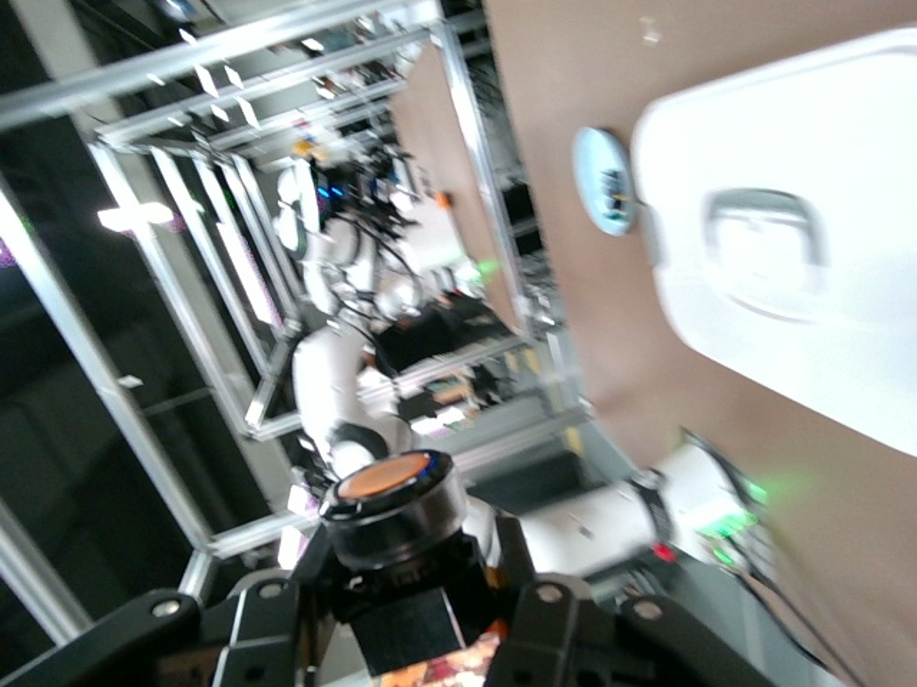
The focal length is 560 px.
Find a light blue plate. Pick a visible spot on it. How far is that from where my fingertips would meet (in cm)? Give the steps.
Where the fingertips would meet: pixel (425, 547), depth ≈ 16.4 cm
Light blue plate: pixel (599, 158), depth ≈ 93.3 cm
Ahead = object depth − fingertip depth = 93.3 − 16.4 = 76.9 cm
Right of the fingertips ≈ 24.2 cm
Down from the fingertips ≈ -37.7 cm
Distance = √(ahead² + right² + down²) = √(76.9² + 24.2² + (-37.7)²) = 89.0 cm
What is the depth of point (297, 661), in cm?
9.1
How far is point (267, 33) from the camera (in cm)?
119.5
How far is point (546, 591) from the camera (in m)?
0.12
